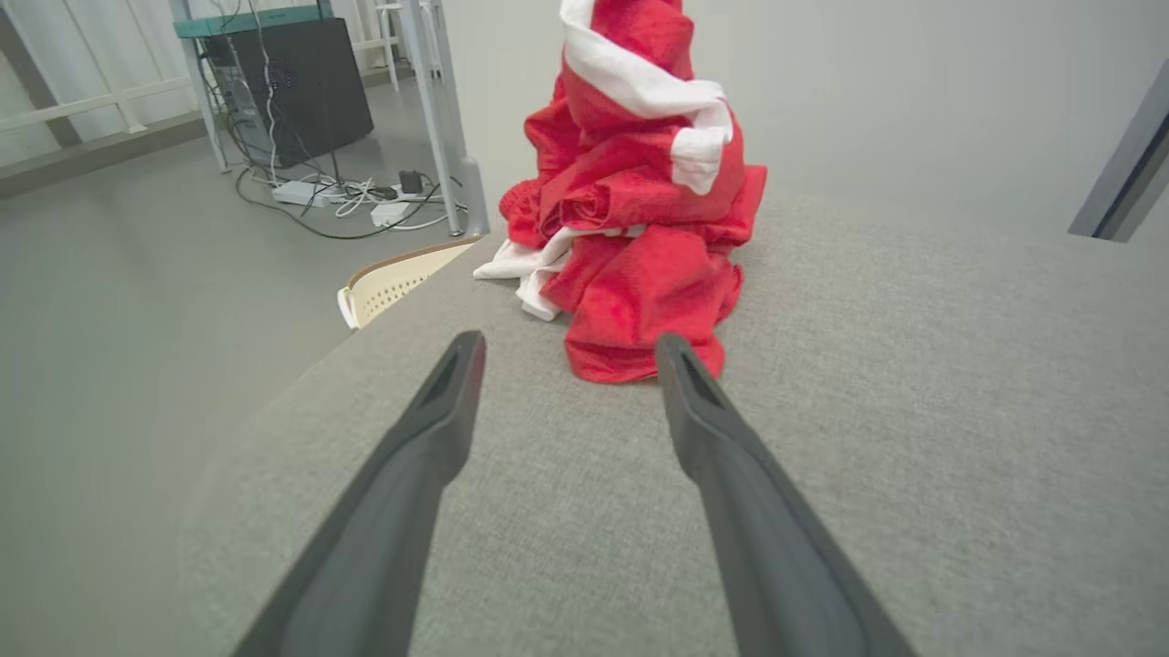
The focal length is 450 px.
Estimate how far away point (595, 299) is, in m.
0.223
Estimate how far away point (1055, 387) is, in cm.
20.0
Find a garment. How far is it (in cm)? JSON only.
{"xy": [640, 211], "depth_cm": 20.4}
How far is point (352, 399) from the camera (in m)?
0.237
